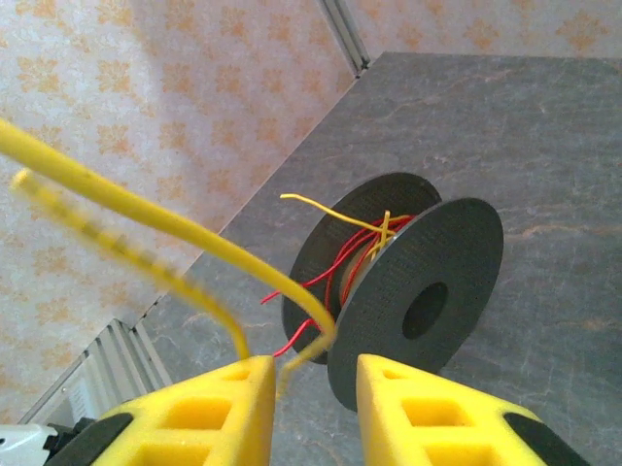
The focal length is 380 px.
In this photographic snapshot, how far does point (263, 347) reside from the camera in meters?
0.50

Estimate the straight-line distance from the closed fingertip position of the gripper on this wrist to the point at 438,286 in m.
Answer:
0.25

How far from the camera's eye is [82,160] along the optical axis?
586 millimetres

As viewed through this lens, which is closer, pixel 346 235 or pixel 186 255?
pixel 346 235

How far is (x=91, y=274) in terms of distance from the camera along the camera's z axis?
65.6cm

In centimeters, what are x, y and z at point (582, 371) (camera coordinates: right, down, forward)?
(22.7, 12.0, 31.8)

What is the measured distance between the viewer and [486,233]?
12.24 inches

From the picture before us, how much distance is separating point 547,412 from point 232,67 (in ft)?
2.20

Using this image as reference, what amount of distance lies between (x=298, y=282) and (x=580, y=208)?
0.32 meters

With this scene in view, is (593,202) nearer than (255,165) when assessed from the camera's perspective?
Yes

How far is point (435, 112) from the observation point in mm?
593

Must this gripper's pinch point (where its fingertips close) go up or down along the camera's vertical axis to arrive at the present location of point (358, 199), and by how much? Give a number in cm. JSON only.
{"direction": "up", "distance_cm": 5.9}

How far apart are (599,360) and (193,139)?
2.126 ft

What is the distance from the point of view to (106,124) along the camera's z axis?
590 millimetres

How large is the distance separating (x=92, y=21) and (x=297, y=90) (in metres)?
0.37

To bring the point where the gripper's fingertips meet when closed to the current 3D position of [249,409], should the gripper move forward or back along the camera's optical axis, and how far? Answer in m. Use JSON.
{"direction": "back", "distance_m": 0.027}

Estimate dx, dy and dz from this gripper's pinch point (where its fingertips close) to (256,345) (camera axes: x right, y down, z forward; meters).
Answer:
(-0.079, 0.119, 0.415)

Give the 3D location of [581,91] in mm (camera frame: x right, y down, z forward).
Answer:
(341, -177, 480)

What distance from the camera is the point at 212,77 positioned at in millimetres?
665

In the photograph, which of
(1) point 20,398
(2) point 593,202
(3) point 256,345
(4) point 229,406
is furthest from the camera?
(1) point 20,398

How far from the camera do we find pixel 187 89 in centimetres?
64.6

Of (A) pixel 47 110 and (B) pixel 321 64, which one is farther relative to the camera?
(B) pixel 321 64

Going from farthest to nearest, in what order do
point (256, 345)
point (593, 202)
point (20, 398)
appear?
point (20, 398), point (256, 345), point (593, 202)

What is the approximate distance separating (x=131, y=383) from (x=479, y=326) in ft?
1.69

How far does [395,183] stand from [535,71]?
0.38m

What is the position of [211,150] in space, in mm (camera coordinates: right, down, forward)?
(-194, -148, 712)

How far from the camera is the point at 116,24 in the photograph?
21.75 inches
